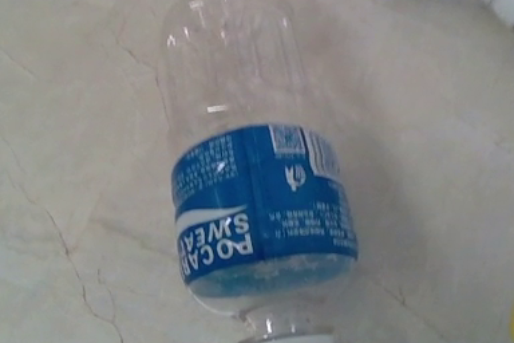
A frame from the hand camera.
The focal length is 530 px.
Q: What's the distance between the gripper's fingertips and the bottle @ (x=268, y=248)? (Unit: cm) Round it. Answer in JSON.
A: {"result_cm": 7}
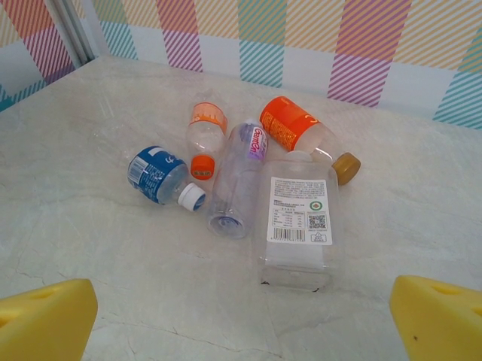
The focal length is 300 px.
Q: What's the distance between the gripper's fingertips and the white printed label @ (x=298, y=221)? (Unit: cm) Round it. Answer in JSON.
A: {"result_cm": 21}
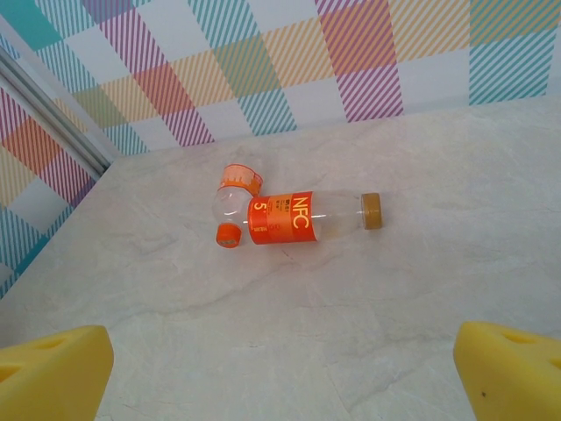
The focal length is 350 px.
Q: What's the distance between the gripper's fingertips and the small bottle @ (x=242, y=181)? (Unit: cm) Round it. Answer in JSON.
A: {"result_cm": 38}
